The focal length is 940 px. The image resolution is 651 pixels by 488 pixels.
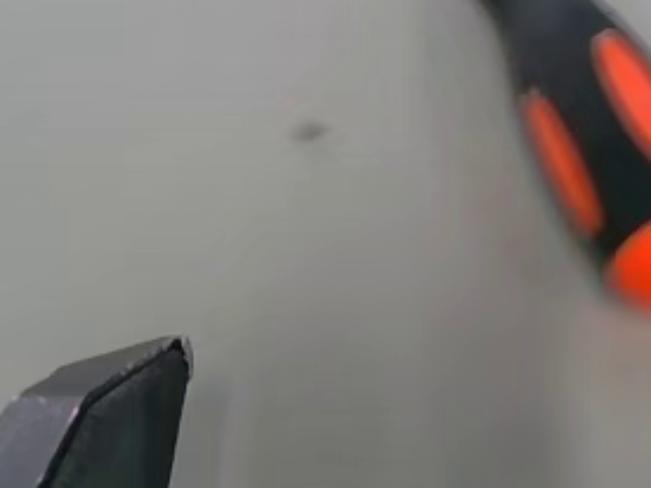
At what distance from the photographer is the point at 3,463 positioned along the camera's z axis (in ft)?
0.23

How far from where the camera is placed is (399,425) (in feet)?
0.40

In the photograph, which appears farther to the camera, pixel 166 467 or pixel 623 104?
pixel 623 104

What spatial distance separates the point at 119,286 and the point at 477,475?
0.05 meters

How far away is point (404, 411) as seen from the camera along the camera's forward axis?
0.12 metres

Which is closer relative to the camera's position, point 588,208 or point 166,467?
point 166,467

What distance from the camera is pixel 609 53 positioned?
14.2 centimetres

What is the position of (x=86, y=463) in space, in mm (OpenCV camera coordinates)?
(-19, 17, 74)

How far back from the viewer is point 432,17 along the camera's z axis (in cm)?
16.0

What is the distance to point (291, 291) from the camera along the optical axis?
0.427ft

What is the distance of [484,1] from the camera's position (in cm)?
16.1

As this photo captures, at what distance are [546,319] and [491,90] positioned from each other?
0.139ft

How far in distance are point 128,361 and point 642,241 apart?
7.5cm

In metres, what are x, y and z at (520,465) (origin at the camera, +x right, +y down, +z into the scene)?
(0.026, 0.029, 0.119)

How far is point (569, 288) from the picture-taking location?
0.14 m

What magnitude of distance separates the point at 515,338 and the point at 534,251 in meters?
0.01

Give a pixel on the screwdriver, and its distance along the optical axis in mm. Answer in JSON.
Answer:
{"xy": [605, 147], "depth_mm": 135}
